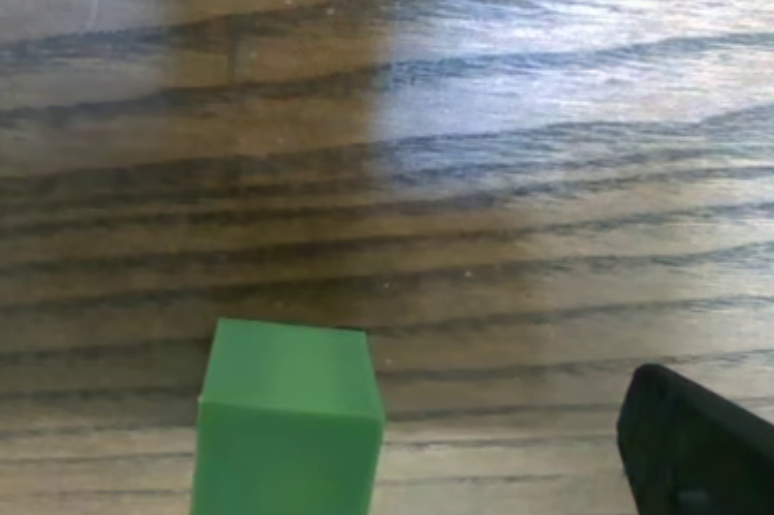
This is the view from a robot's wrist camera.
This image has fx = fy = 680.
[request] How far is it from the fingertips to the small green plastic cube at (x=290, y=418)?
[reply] 0.5 centimetres
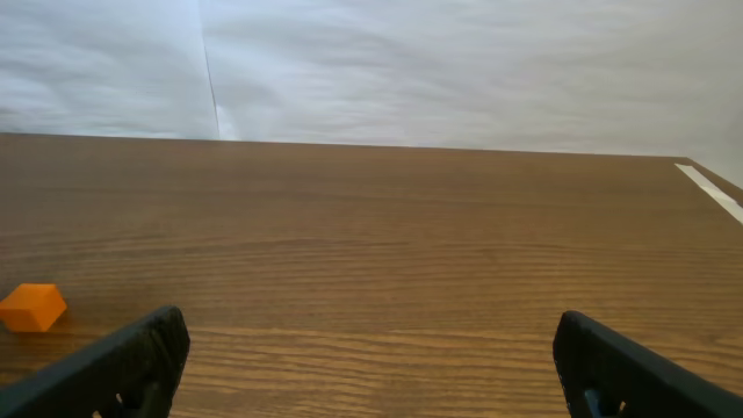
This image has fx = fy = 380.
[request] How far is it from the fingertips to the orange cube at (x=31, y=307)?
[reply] 32.1 centimetres
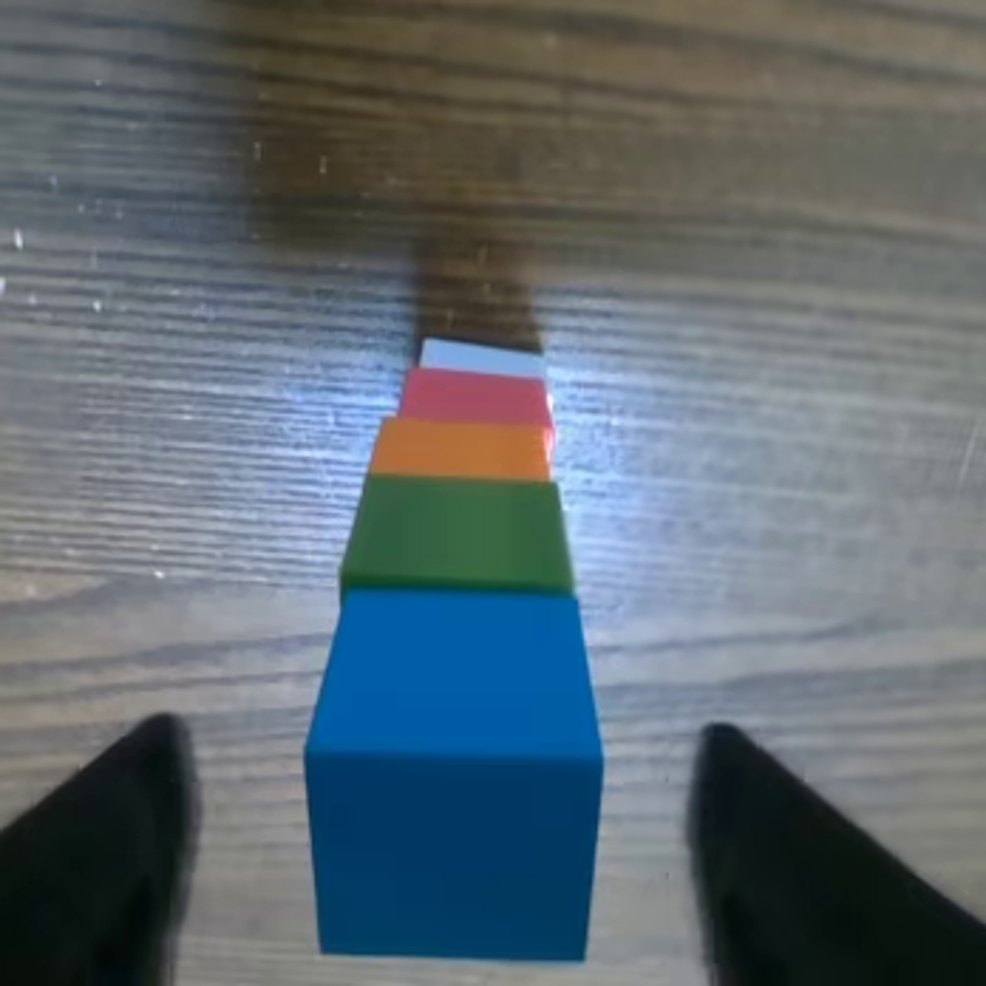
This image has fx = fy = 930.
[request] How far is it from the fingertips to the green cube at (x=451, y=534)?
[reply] 2.7 centimetres
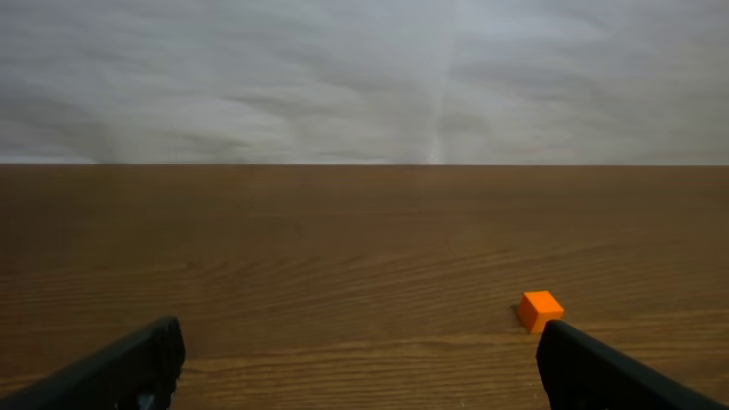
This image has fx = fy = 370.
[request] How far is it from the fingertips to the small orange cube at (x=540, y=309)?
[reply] 29.3 centimetres
